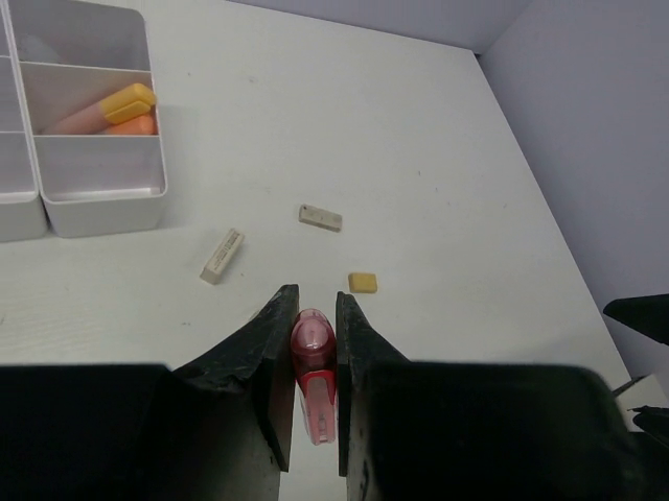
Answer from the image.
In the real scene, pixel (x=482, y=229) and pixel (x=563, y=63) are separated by 377 millimeters, point to point.
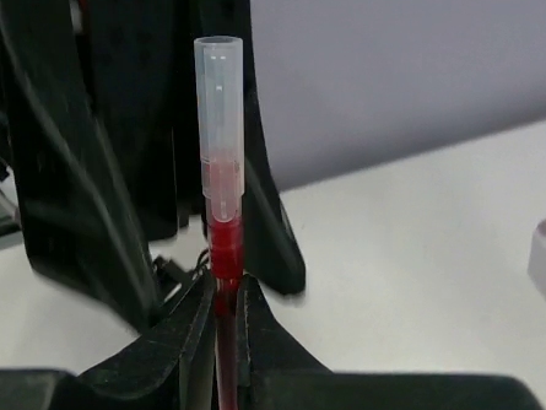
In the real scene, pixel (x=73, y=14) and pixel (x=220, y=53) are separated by 74 millimeters, point to point.
